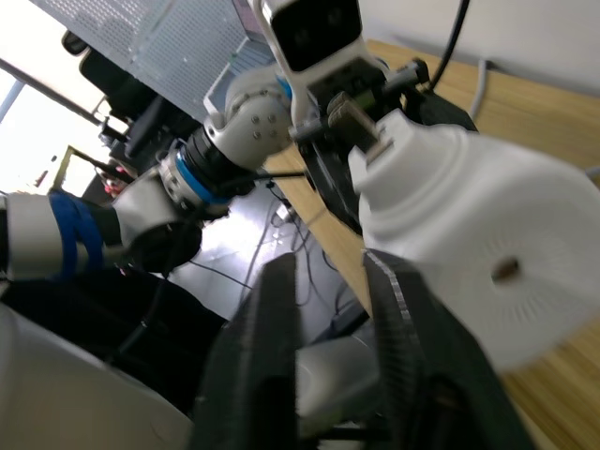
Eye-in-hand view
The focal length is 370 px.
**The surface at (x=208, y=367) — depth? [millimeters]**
66 mm

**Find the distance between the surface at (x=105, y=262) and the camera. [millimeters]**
306 mm

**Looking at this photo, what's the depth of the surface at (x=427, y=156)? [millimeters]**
99 mm

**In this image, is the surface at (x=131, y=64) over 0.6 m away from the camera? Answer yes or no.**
Yes

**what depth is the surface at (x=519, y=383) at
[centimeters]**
26.6 cm

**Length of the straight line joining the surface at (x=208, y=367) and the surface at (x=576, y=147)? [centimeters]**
37.2 cm

